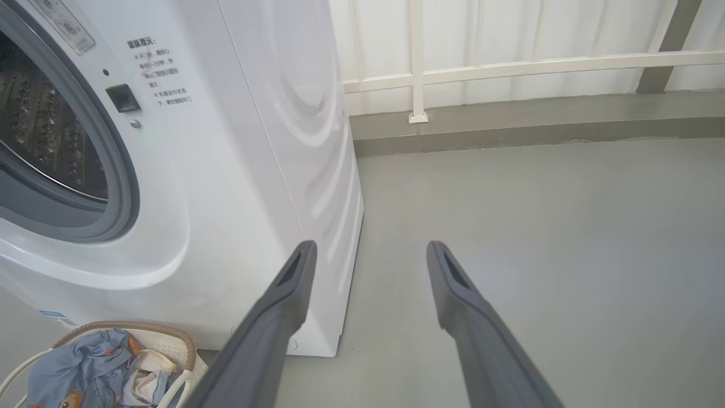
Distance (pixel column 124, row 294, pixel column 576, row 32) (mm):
1272
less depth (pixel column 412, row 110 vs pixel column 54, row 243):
pixel column 54, row 243
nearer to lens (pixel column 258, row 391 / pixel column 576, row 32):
pixel column 258, row 391
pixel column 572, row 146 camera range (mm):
854
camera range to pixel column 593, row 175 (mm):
731
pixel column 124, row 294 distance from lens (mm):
401
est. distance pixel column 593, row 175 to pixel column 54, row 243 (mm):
1131
